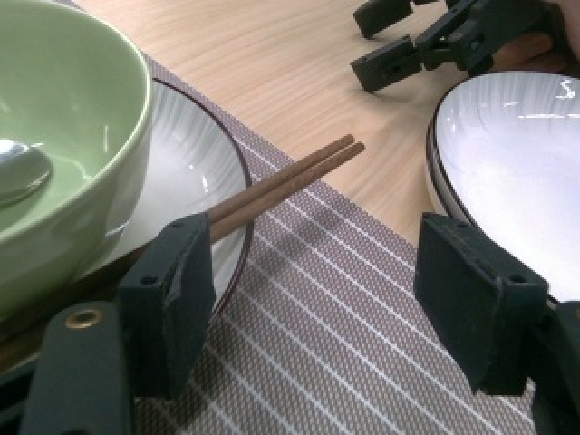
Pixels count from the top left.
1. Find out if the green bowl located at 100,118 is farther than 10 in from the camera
no
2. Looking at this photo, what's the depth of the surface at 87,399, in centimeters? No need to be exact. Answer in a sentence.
From the lens, the surface at 87,399 is about 5 cm away.
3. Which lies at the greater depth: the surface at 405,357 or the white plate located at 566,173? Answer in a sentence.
Depth comparison of the surface at 405,357 and the white plate located at 566,173: the farther is the white plate located at 566,173.
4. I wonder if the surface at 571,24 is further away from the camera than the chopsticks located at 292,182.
yes
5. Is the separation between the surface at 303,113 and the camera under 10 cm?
no
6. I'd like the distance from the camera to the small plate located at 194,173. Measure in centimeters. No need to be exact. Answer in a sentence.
The camera is separated from the small plate located at 194,173 by 18 cm.
